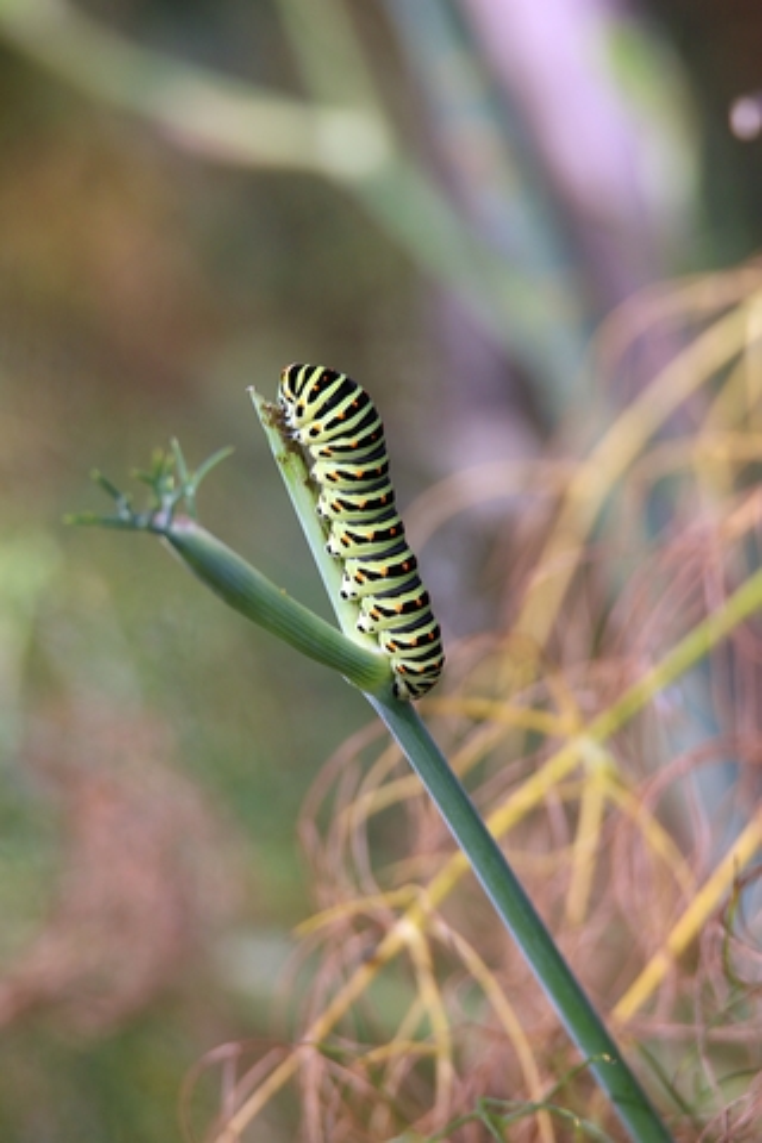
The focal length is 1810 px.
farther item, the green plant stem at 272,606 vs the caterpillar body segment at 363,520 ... caterpillar body segment
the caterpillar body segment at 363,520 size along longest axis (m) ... 0.041
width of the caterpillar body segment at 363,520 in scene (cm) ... 0.8
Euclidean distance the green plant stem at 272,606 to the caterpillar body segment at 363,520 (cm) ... 3.3
